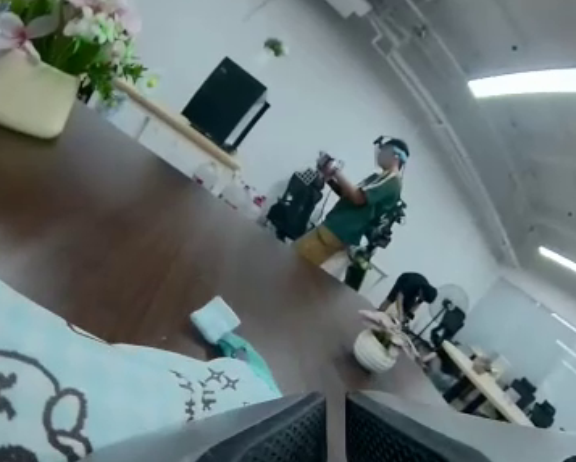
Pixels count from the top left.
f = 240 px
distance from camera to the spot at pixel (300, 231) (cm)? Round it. 298
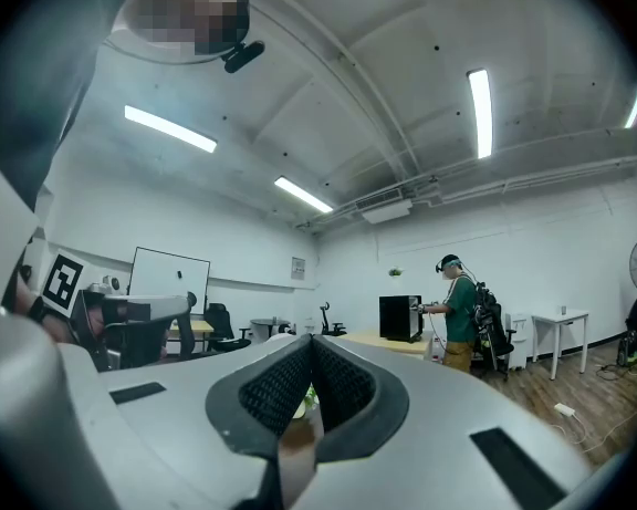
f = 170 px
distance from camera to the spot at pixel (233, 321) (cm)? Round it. 293
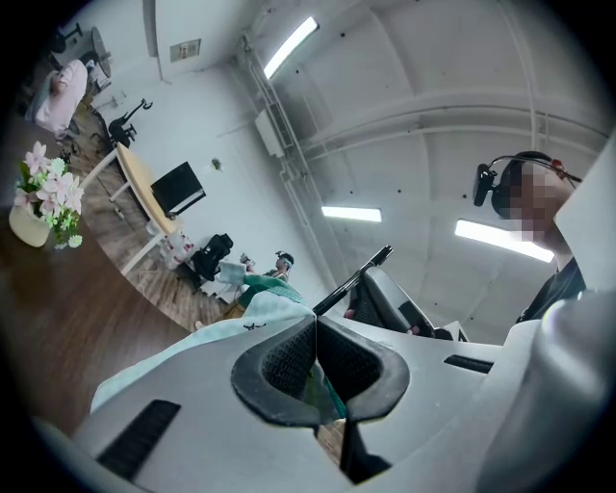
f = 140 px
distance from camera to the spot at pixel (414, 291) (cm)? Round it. 348
